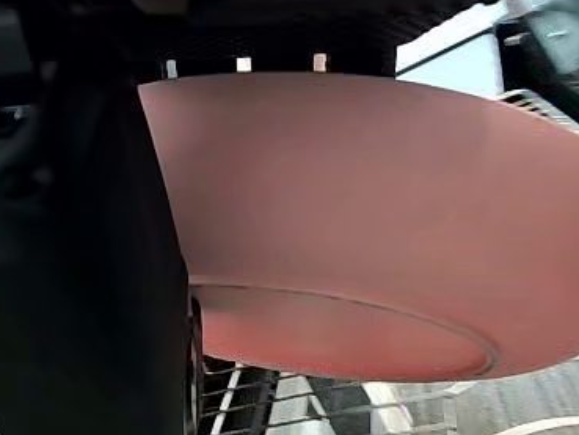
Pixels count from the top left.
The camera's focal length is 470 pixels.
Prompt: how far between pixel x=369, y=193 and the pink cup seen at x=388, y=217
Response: 6 mm

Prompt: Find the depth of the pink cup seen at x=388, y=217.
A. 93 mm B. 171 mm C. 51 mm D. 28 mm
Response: A

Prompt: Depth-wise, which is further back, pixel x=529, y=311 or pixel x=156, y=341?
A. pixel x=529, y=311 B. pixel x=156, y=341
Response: A

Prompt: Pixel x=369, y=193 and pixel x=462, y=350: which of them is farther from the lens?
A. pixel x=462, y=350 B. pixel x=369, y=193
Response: A

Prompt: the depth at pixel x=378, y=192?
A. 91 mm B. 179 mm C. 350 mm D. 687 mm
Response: A

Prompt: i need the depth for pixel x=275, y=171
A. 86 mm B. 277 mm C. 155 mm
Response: A

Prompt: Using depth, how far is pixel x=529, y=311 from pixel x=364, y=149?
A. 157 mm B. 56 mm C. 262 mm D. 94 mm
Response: B

